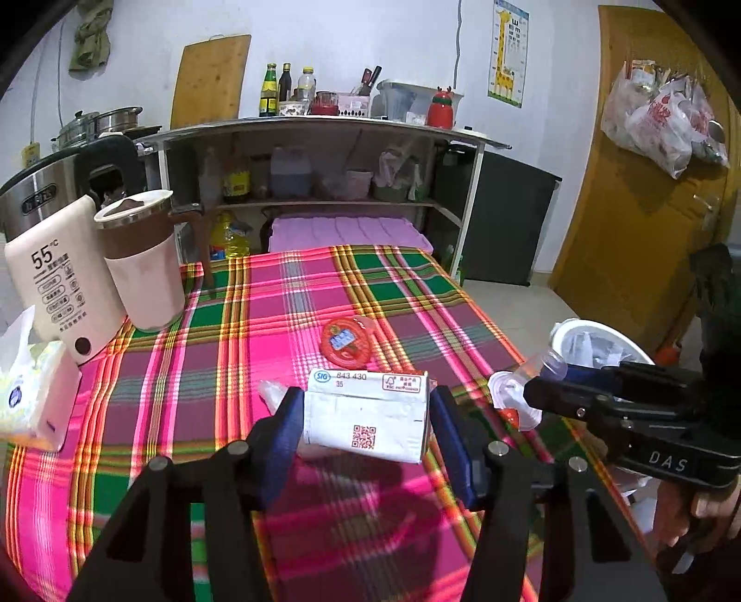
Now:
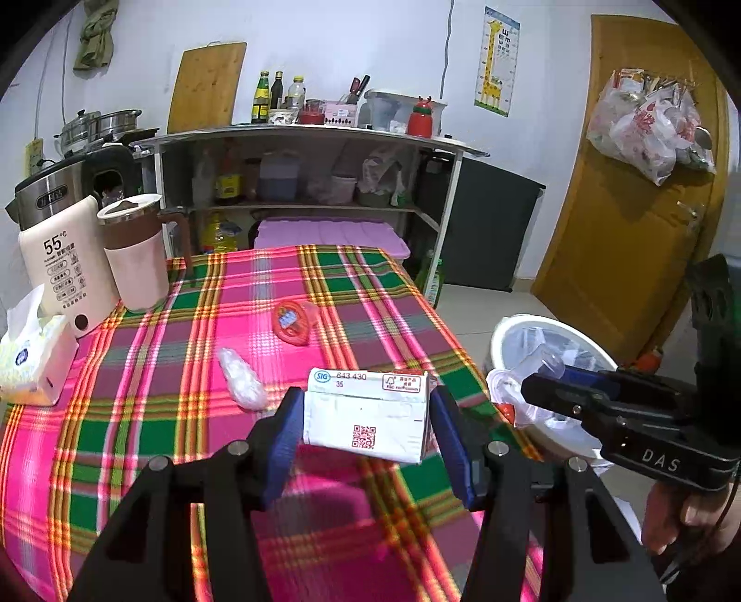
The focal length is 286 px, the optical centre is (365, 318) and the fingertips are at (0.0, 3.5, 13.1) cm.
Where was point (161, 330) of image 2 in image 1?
[181, 355]
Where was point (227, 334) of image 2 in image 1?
[264, 358]
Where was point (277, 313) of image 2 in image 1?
[328, 332]
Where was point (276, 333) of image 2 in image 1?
[326, 355]
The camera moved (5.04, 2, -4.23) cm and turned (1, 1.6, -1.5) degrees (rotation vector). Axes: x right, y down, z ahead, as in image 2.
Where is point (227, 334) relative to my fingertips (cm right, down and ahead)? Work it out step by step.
Same point in image 1: (264, 358)
Lens distortion: too large to triangulate
Depth: about 27.7 cm
Right of the camera: about -14.7 cm
Down from the camera: about 1.7 cm
Offset = (right, down, depth) - fingertips = (-14.7, 1.7, 27.7) - (0.0, 3.5, 13.1) = (-14.7, -1.8, 14.6) cm
Is that point where the fingertips would close? no
